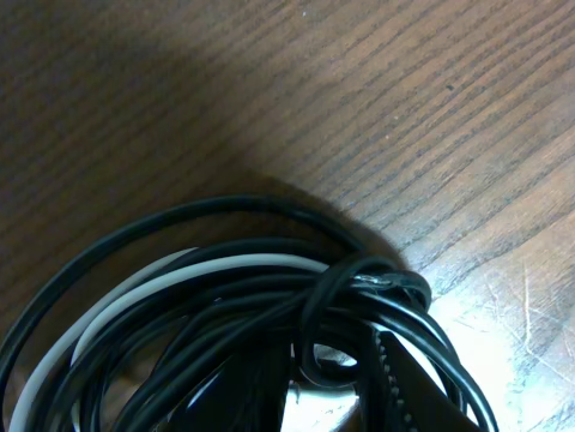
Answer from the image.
How much do the fingers need to go left or right to get in line with the tight knot at (356, 282) in meters?
0.010 m to the right
How far is it, along the gripper's heading, from the fingertips to the tight knot at (356, 282) in meters?
0.018 m
I'd like to know the vertical offset, gripper frame, from my fingers' line to the tight knot at (356, 282). (Unit: meters)
0.008 m up
